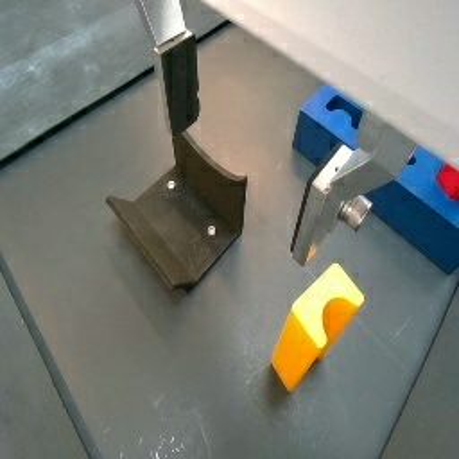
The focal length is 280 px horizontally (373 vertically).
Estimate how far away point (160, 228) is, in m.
0.337
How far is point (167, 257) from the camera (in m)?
0.306
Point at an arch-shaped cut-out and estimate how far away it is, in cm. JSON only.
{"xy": [320, 316], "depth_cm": 19.4}
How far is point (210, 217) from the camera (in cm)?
34.5
